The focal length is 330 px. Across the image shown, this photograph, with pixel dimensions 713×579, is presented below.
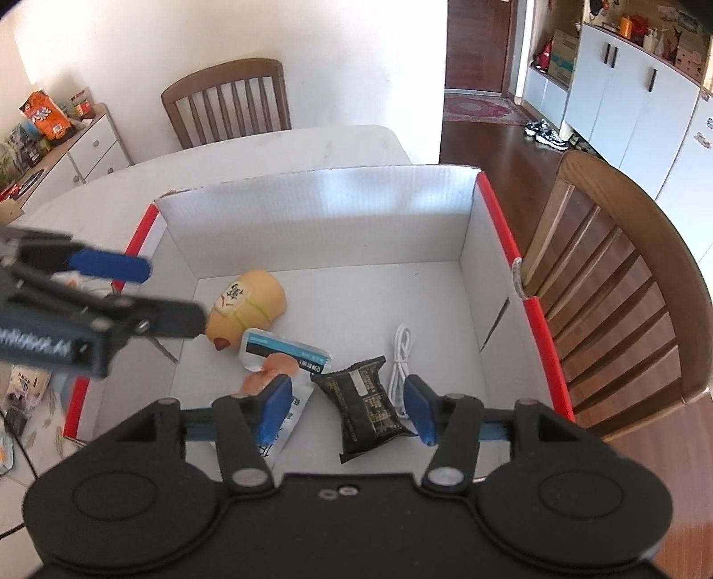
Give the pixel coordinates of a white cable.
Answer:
(401, 352)

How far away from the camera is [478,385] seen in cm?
24.3

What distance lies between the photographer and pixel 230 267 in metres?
0.314

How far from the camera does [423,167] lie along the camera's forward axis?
22.9 cm

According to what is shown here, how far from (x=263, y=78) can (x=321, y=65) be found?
200mm

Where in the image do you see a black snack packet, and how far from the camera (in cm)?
(368,403), 21.3 cm

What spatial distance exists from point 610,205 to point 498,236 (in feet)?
1.268

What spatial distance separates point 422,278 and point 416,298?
0.080 ft

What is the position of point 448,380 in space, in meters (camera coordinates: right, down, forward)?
(0.078, 0.059, 0.248)

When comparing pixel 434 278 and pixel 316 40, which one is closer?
pixel 434 278

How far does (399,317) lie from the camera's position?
28.3 cm

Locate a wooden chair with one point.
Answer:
(624,267)

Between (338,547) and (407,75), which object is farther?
(407,75)

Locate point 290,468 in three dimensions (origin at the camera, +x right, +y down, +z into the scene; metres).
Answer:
(-0.043, 0.118, 0.218)

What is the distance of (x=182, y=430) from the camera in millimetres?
74

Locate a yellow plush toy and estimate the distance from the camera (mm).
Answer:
(247,305), 251 mm

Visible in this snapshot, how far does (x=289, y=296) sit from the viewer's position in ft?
0.998

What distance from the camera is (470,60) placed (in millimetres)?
2063

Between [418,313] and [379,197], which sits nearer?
[379,197]

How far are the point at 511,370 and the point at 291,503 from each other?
0.179 m

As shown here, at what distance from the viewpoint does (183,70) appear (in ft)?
2.737
